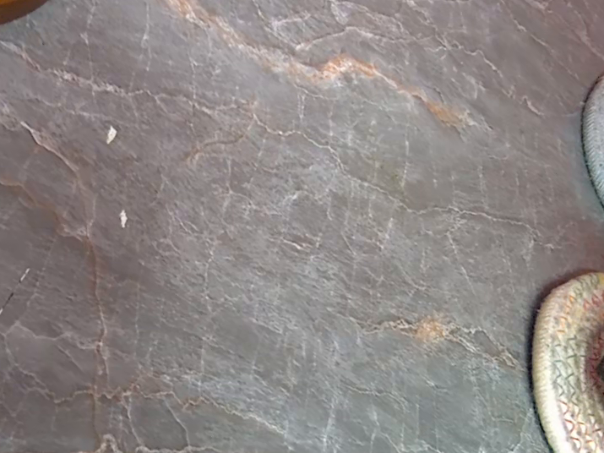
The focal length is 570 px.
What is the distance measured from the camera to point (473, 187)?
0.313 metres

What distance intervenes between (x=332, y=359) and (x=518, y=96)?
183 mm

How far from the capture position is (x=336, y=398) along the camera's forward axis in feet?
0.755

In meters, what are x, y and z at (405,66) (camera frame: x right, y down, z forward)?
(0.041, -0.067, 0.305)

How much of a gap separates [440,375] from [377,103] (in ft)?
0.373

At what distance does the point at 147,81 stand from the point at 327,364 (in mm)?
122

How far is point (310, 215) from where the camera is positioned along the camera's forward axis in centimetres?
24.6

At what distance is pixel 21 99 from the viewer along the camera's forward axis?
0.597ft

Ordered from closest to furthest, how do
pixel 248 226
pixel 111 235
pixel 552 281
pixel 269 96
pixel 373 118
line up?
pixel 111 235
pixel 248 226
pixel 269 96
pixel 373 118
pixel 552 281

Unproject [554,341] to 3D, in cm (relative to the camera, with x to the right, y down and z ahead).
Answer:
(10.5, 5.0, 30.5)

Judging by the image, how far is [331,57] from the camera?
0.911 feet

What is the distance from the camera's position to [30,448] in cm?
15.2

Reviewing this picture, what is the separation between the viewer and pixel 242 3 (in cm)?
25.5

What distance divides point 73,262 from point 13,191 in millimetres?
30

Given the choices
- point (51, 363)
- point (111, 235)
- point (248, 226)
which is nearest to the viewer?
point (51, 363)

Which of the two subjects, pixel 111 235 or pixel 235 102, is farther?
pixel 235 102

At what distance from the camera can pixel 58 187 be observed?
0.182m

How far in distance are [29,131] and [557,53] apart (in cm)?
30.1

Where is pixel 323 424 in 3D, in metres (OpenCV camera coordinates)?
(0.007, 0.070, 0.223)

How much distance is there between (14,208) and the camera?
17.0cm

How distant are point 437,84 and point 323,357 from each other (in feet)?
0.477

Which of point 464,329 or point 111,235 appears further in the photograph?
point 464,329

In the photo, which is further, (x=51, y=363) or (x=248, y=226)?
(x=248, y=226)
